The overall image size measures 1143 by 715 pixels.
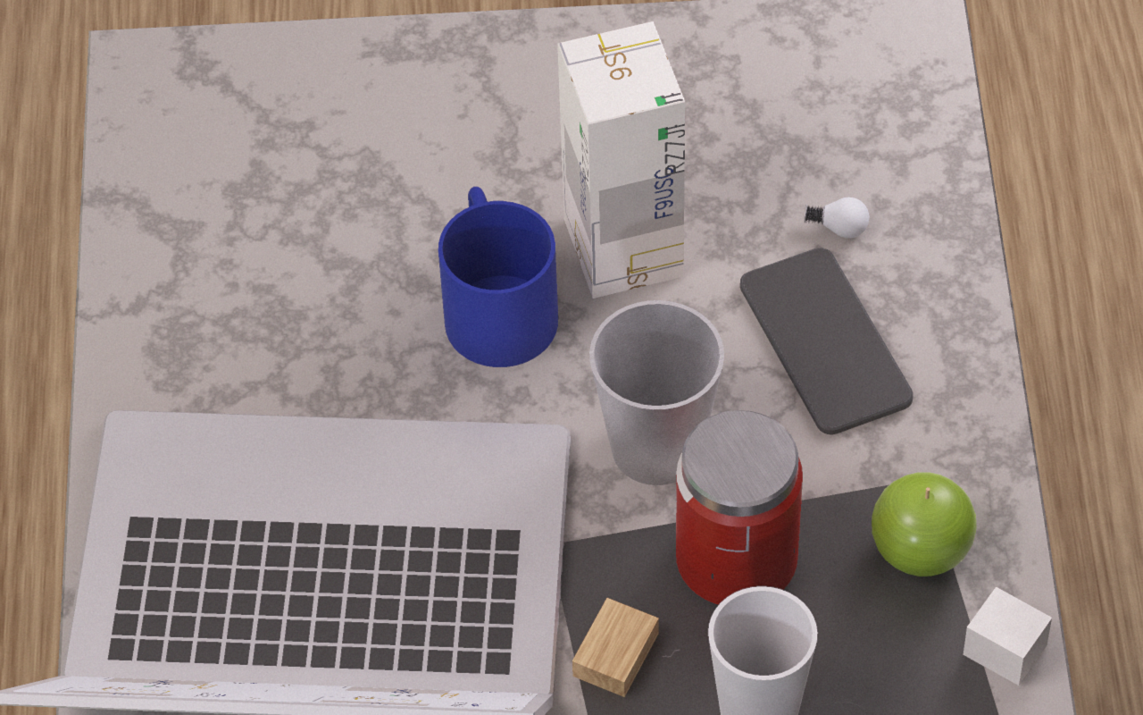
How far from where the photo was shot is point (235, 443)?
230.4 cm

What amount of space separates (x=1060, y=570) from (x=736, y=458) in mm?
1139

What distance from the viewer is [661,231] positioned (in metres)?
2.343

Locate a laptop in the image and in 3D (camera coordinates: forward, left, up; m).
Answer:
(317, 567), at (2.244, 0.169, -0.140)

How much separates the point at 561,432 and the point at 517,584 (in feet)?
0.409

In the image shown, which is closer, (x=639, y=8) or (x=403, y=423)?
(x=403, y=423)

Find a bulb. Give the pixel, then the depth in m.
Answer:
(840, 216), 2.391 m

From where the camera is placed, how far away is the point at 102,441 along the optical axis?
230.8 cm

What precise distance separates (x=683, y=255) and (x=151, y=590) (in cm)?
44.4

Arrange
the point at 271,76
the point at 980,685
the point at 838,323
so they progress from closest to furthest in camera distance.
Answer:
1. the point at 980,685
2. the point at 838,323
3. the point at 271,76

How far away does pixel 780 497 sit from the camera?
2143mm

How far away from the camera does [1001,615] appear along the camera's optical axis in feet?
7.166

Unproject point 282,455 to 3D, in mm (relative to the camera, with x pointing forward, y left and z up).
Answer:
(2298, 196, -67)

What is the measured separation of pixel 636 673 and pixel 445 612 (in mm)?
132

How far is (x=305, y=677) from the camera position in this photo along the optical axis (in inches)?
86.40

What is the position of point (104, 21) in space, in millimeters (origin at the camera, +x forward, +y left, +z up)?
(3660, 506, 364)

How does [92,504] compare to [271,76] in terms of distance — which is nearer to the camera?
[92,504]

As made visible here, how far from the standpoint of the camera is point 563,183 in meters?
2.388

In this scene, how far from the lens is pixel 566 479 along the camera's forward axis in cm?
228.3
